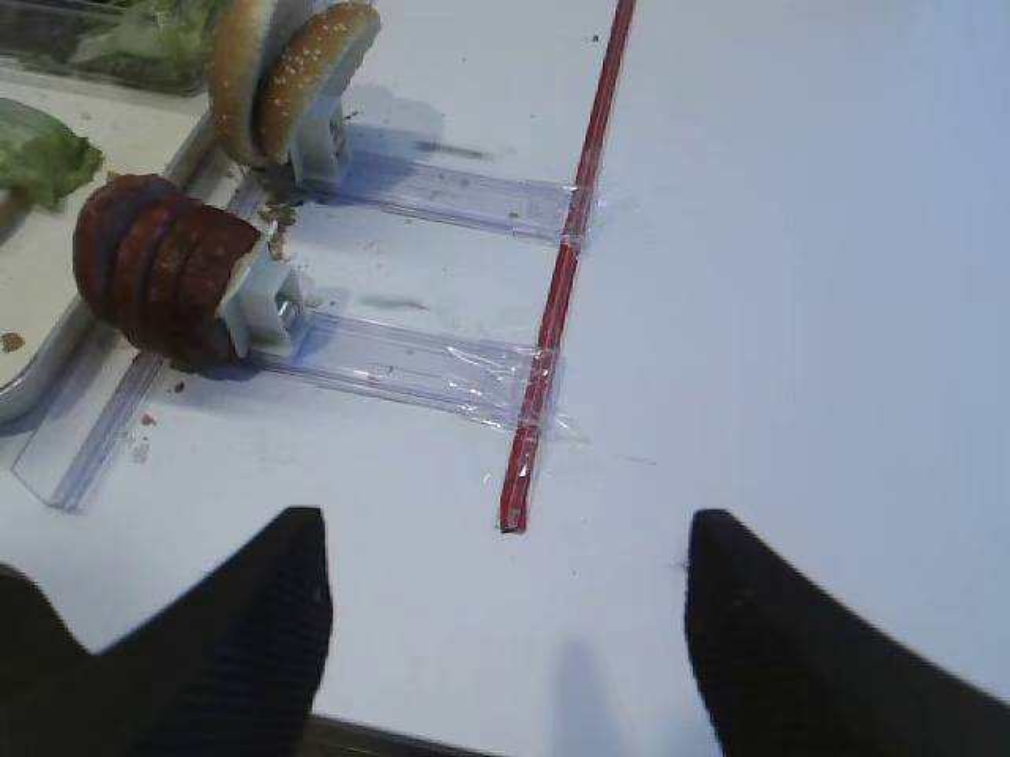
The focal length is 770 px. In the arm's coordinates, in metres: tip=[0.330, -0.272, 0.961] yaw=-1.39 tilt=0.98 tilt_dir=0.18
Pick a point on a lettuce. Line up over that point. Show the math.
Lettuce: at (48, 161)
Going straight down, the gripper lands at: (499, 738)
Error right in the picture: about -0.222 m
Error up in the picture: about 0.249 m
Picture right, in the arm's axes = (cos(yaw), sin(yaw)) = (cos(-1.39), sin(-1.39)) = (0.180, -0.984)
Picture up, in the arm's axes = (-sin(yaw), cos(yaw)) = (0.984, 0.180)
Move = error right * picture right + error up * picture up = -0.222 * (0.180, -0.984) + 0.249 * (0.984, 0.180) = (0.205, 0.263) m
Target = tip + move = (0.330, -0.272) + (0.205, 0.263) = (0.535, -0.009) m
Length of the move = sqrt(0.205^2 + 0.263^2) = 0.333 m
Already lined up (within 0.02 m)? 0.333 >= 0.02, so no
